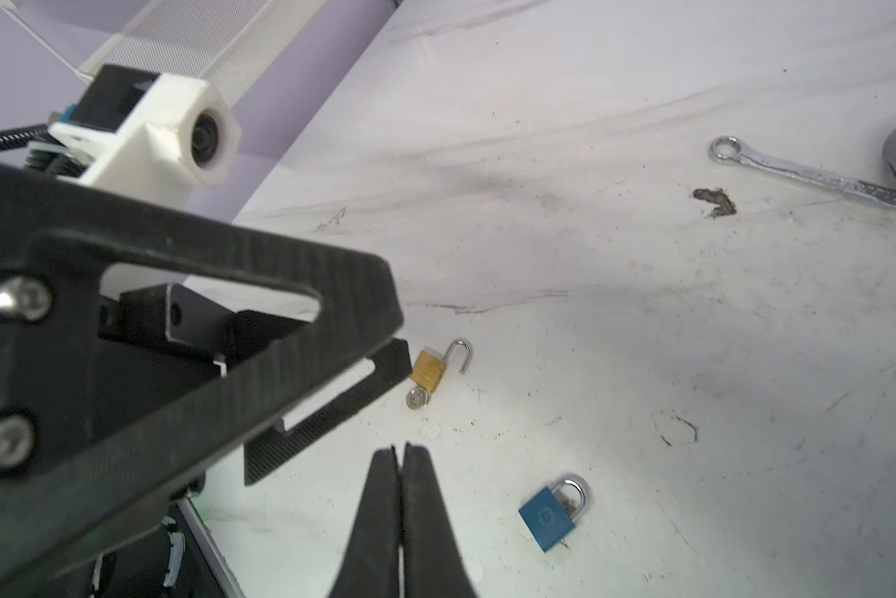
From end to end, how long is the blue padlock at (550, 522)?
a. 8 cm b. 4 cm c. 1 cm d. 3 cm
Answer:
b. 4 cm
